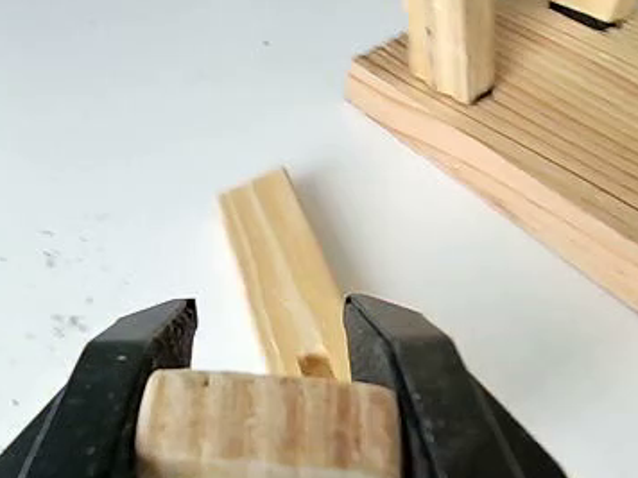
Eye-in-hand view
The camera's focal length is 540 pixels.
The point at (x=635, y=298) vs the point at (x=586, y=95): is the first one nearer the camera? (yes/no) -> Yes
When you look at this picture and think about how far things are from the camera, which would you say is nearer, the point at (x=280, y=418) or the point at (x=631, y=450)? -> point at (x=280, y=418)
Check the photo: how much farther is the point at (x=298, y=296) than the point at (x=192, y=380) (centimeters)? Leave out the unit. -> 13.1
